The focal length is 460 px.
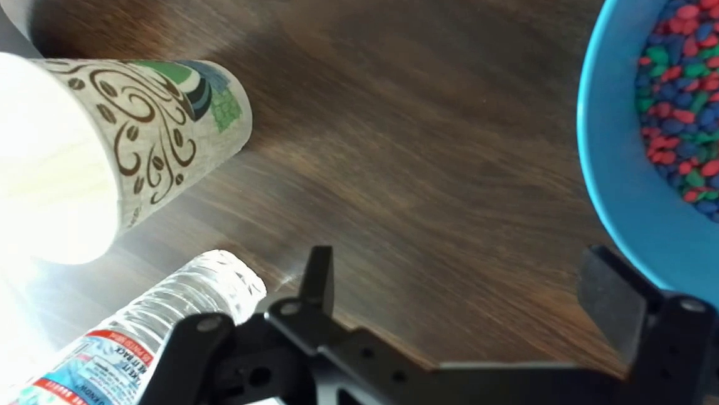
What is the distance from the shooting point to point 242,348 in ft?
0.364

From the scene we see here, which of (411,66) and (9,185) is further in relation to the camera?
(411,66)

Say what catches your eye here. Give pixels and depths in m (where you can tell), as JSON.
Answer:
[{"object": "blue bowl", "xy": [689, 249], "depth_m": 0.188}, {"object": "paper cup", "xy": [149, 135], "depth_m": 0.192}, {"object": "water bottle", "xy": [156, 324]}]

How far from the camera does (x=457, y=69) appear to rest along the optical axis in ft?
0.730

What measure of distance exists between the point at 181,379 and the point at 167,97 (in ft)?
0.498

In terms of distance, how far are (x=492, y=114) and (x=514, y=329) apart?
12.7cm

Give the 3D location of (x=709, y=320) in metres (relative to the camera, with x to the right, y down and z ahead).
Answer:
(0.083, 0.028, 0.107)

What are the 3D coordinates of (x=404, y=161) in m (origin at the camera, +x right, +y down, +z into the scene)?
(0.025, -0.023, 0.250)

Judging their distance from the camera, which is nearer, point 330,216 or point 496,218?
point 496,218

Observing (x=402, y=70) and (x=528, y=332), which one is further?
(x=528, y=332)

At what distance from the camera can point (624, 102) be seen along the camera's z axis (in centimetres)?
19.3

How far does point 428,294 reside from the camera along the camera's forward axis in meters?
0.278

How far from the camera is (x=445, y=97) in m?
0.229

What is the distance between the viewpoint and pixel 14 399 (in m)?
0.207

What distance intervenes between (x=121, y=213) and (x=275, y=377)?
4.06 inches

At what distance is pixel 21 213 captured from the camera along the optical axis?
18.2 cm

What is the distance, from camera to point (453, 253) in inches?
10.28

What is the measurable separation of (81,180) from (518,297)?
0.719 ft
